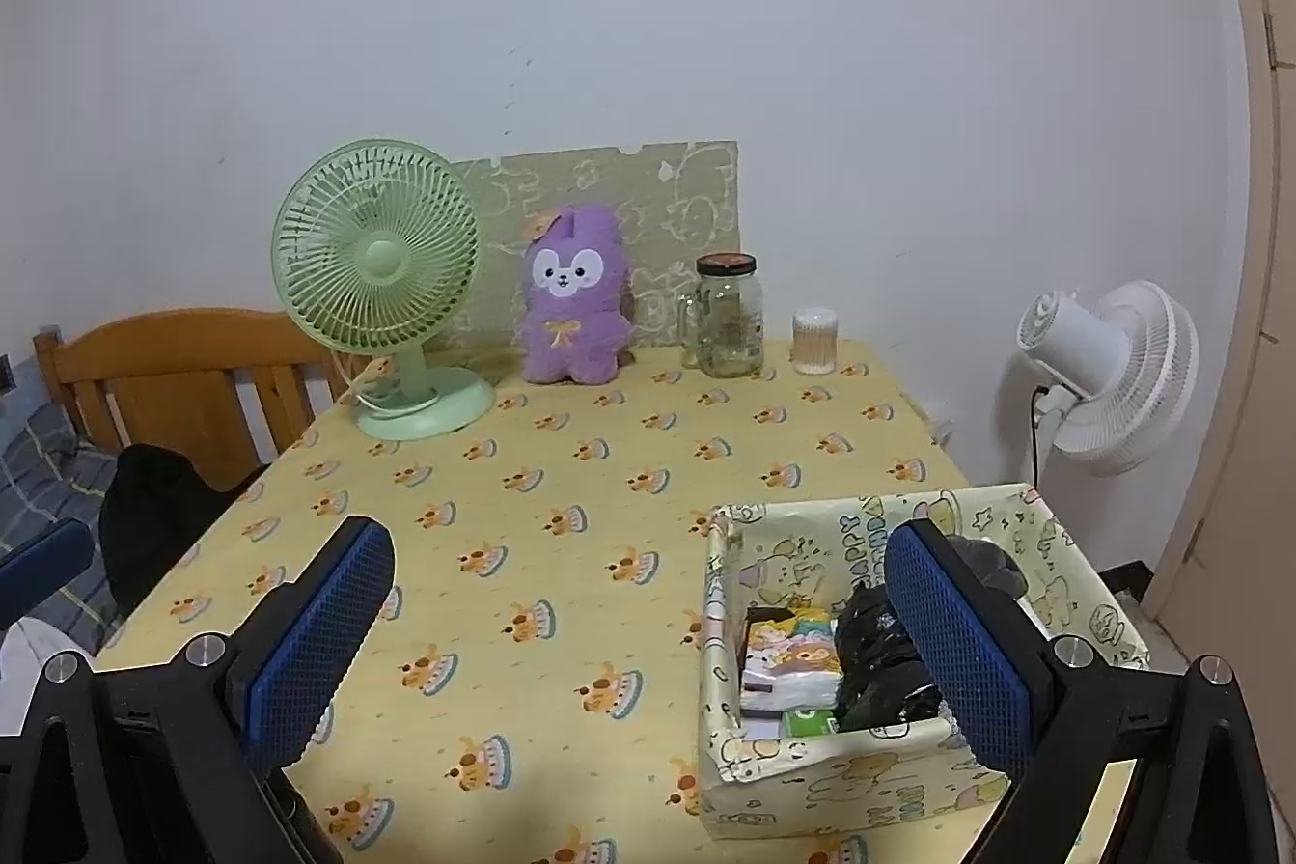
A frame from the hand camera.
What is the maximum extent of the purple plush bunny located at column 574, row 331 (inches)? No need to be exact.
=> 9in.
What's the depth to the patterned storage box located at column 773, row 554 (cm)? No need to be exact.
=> 31cm.
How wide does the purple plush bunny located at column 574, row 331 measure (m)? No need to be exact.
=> 0.12m.
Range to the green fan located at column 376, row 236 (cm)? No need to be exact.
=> 51cm.
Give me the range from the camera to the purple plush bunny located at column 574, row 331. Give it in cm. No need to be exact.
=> 71cm.
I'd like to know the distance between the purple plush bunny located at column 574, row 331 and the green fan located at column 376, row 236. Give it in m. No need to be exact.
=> 0.27m.
